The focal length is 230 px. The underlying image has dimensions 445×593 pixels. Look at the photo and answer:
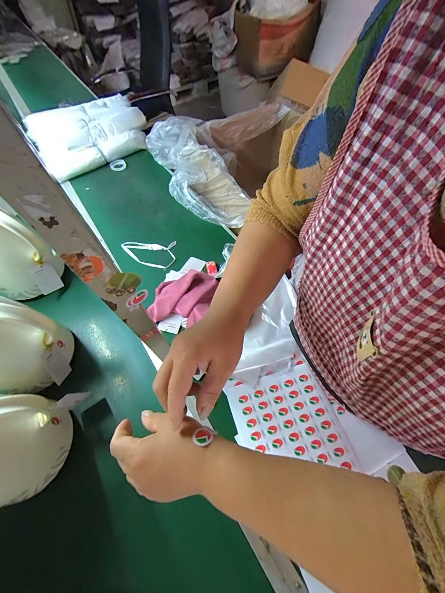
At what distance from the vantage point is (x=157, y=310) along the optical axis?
0.54 metres

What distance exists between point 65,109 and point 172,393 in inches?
49.20

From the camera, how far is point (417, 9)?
144 mm

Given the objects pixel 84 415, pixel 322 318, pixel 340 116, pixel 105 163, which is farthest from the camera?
pixel 105 163

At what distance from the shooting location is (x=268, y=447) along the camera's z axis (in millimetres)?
417

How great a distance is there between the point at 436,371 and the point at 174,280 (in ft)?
1.71

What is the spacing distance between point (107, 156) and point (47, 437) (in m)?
0.95

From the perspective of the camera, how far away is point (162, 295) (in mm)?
579

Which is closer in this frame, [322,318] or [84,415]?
[322,318]

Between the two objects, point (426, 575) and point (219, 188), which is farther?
point (219, 188)

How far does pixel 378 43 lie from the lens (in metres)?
0.17

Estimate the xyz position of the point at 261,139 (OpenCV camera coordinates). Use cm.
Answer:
(17.2, -68.9, 101.0)

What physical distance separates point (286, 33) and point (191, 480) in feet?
9.78

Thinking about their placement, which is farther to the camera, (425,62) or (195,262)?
(195,262)

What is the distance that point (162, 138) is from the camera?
0.84 m

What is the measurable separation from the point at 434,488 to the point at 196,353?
0.23m

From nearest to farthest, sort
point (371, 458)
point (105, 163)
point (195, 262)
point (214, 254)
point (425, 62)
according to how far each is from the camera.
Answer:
point (425, 62), point (371, 458), point (195, 262), point (214, 254), point (105, 163)

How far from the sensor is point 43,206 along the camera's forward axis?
15.3cm

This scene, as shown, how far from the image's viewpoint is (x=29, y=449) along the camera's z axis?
1.225 ft

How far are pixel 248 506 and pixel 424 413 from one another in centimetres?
17.7

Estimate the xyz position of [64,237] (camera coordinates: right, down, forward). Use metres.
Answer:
(-0.120, -0.045, 0.176)

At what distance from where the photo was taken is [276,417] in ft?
1.46

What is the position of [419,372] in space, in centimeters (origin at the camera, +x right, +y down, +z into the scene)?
(16.8, 6.5, 19.6)
